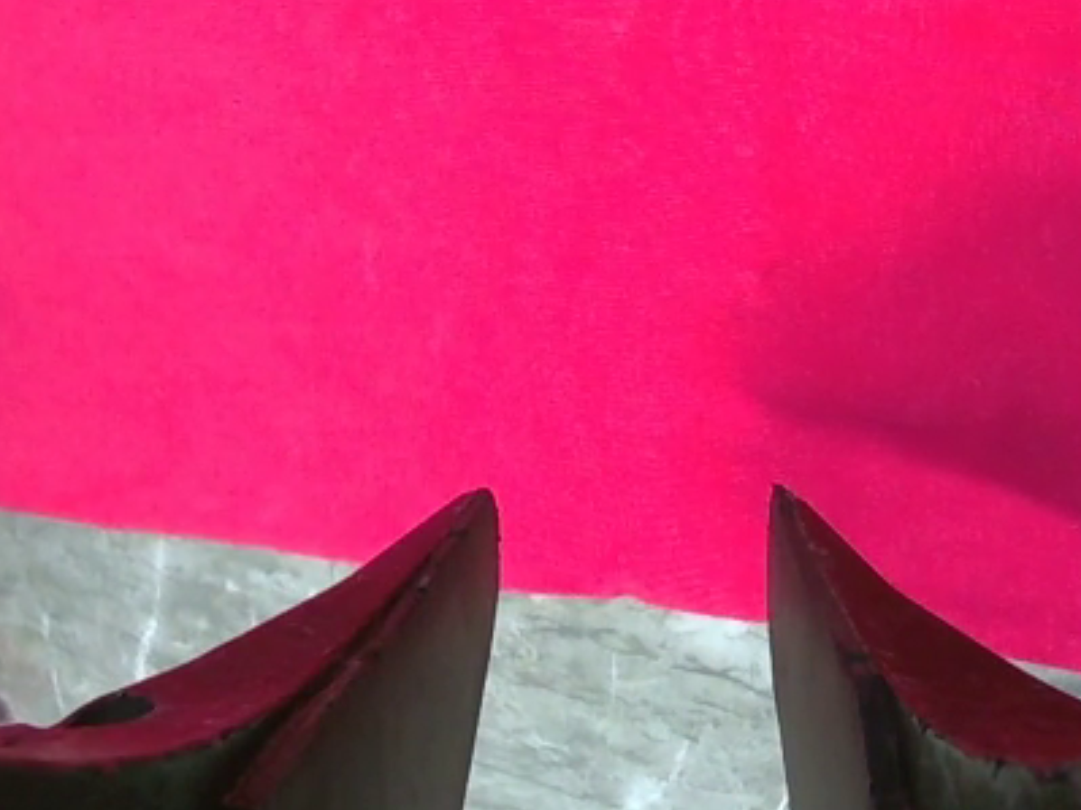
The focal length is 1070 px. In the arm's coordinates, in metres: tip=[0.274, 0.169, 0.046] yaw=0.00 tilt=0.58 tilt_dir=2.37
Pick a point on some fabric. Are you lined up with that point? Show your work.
Fabric: pixel (979, 147)
Spot straight below the gripper: (720, 414)
Error right in the image ≈ 0.036 m
Error up in the image ≈ 0.048 m
Image right, in the arm's axes = (cos(yaw), sin(yaw)) = (cos(0.00), sin(0.00)) = (1.000, 0.000)
Image up, in the arm's axes = (-sin(yaw), cos(yaw)) = (0.000, 1.000)
Move = error right × image right + error up × image up = 0.036 × (1.000, 0.000) + 0.048 × (0.000, 1.000) = (0.036, 0.048) m
Goal = tip + move = (0.274, 0.169) + (0.036, 0.048) = (0.310, 0.217) m
Distance to move = √(0.036² + 0.048²) = 0.060 m
Lined up (within 0.02 m)? 0.060 ≥ 0.02, so no
